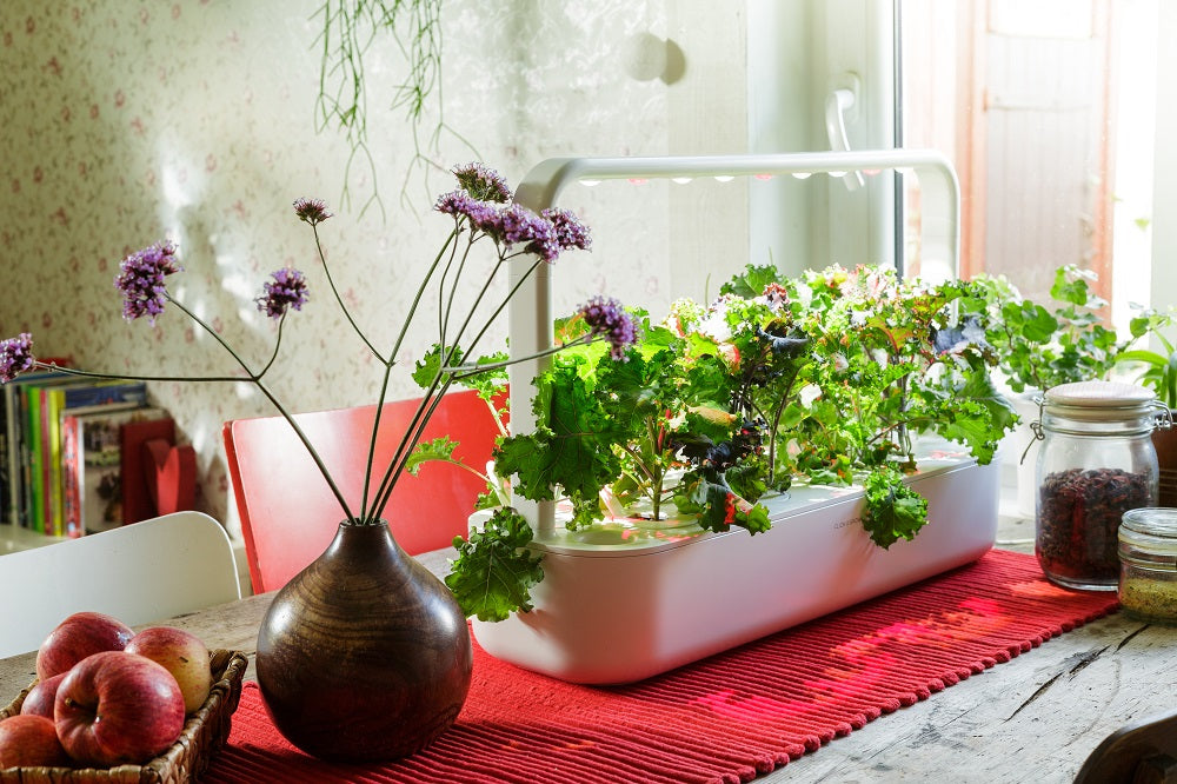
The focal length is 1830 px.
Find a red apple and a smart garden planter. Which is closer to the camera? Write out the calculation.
Red apple: at (118, 710), depth ≈ 112.6 cm
Smart garden planter: at (731, 576), depth ≈ 139.9 cm
Comparison: 112.6 < 139.9
Closer: red apple
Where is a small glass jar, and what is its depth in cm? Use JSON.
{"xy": [1091, 478], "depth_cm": 158.4}
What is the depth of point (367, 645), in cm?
120.0
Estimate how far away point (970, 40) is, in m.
2.047
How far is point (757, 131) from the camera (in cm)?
206.4
